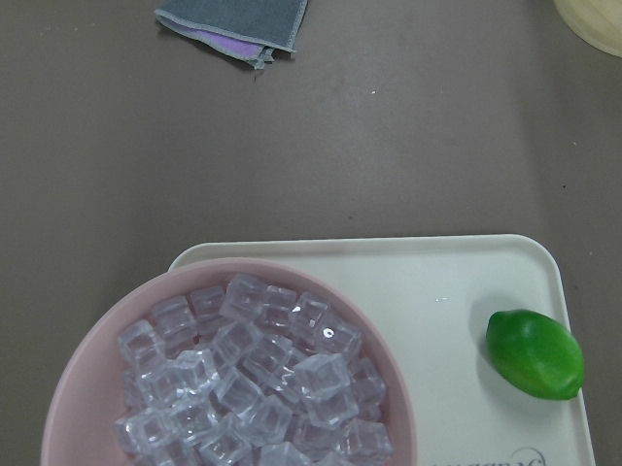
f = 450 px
Estimate the camera's range to pixel (469, 102).
Answer: 40.8 cm.
Estimate the camera's range to pixel (72, 216).
Answer: 37.9 cm.
If I'm looking through this camera, how far away is pixel (178, 133)?
Answer: 40.0 cm.
From the camera, how far is pixel (407, 228)?
Answer: 37.5 cm.
How far are pixel (140, 390) and pixel (178, 133) from each other?
Answer: 22.3 cm.
Camera-to-pixel (604, 316) range?
Answer: 35.3 cm.
